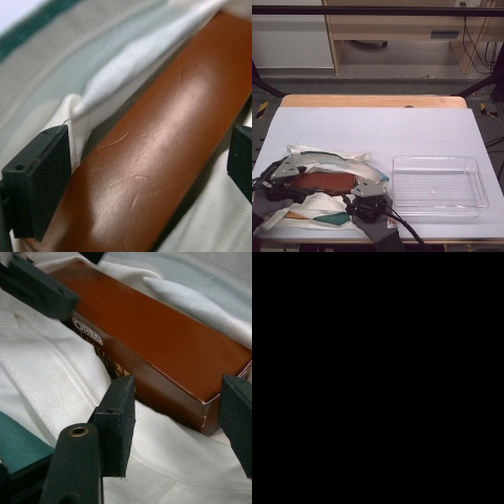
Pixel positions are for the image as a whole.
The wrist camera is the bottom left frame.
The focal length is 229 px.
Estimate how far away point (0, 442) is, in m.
0.127
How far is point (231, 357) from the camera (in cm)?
12.9
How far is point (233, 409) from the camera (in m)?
0.082
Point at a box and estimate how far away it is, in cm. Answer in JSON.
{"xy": [162, 347], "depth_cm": 13.5}
